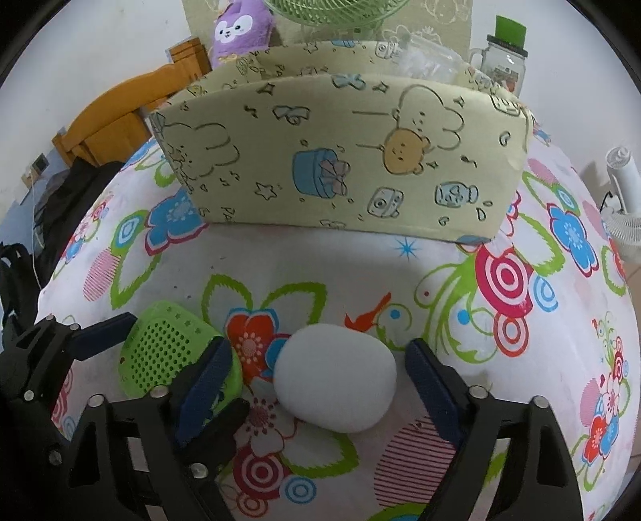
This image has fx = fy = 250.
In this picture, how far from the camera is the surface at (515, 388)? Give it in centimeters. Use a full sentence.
The surface at (515, 388) lies at roughly 9.6 centimeters from the camera.
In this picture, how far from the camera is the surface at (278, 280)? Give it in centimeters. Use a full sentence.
The surface at (278, 280) lies at roughly 14.5 centimeters from the camera.
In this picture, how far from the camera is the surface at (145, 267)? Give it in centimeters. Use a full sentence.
The surface at (145, 267) lies at roughly 16.1 centimeters from the camera.
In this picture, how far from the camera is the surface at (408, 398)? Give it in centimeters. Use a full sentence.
The surface at (408, 398) lies at roughly 10.5 centimeters from the camera.
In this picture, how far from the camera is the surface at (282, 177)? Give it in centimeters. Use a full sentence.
The surface at (282, 177) lies at roughly 12.1 centimeters from the camera.
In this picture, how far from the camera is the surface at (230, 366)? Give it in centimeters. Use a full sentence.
The surface at (230, 366) lies at roughly 10.6 centimeters from the camera.
